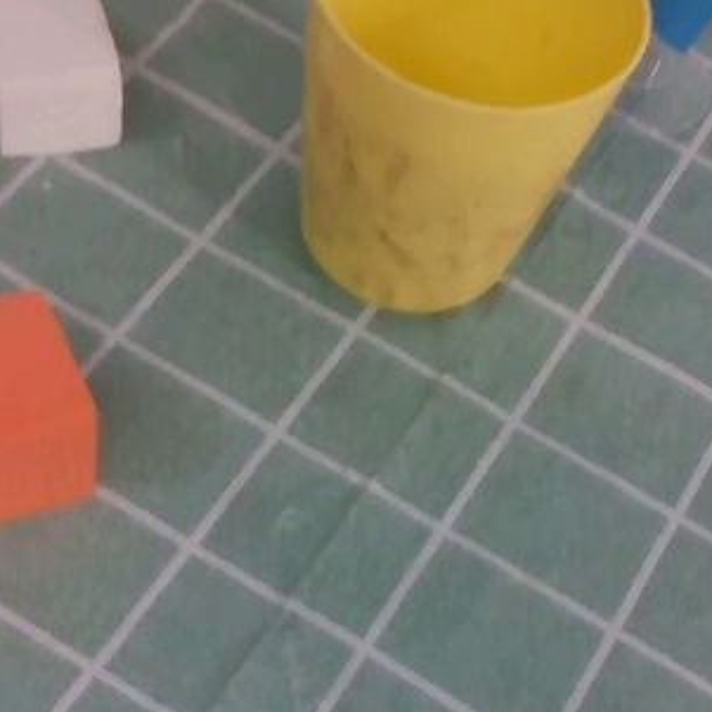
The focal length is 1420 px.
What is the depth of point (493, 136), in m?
0.317
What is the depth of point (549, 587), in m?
0.358
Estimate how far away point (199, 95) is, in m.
0.412
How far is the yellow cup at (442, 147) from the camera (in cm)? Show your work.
Real size ≈ 6.8 cm
Edge pixels: (303, 147), (585, 147)
Size in the image = 585 − 303 = 282 px
Depth = focal length × real size ÷ size in the image = 1420 × 6.8 ÷ 282 = 34.2 cm
